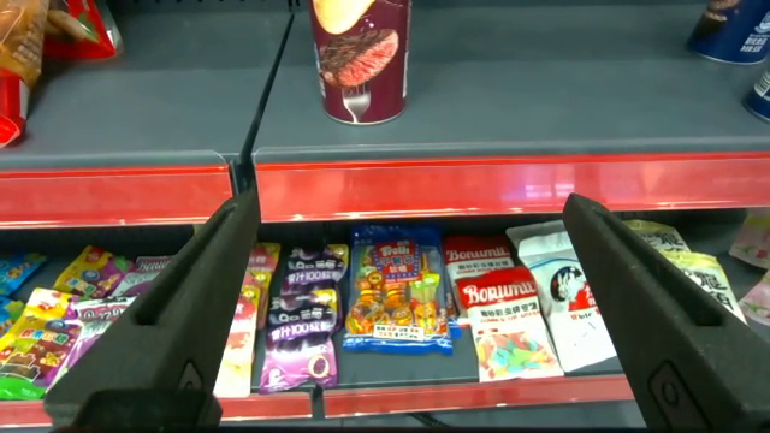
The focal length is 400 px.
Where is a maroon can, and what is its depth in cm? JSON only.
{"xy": [359, 25], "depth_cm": 23.4}
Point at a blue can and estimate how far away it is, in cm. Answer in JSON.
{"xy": [730, 34], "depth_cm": 34.9}
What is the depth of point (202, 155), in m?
0.254
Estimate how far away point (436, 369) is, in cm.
55.9
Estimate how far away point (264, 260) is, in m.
0.649
